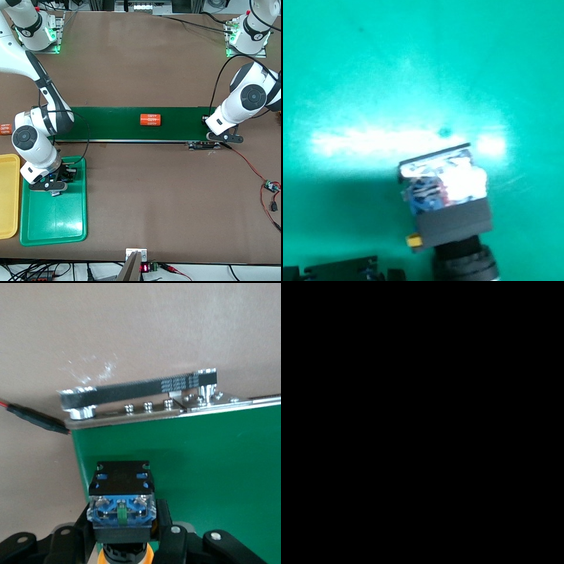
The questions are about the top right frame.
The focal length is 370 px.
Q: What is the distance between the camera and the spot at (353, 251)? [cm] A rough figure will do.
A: 18 centimetres
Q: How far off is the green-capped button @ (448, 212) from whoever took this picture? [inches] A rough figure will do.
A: 6 inches
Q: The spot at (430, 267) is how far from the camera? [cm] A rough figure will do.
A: 19 centimetres
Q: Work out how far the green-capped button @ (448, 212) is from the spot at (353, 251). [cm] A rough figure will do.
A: 6 centimetres
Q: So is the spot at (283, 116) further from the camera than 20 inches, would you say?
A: No
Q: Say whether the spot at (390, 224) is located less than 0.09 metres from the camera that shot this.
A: No
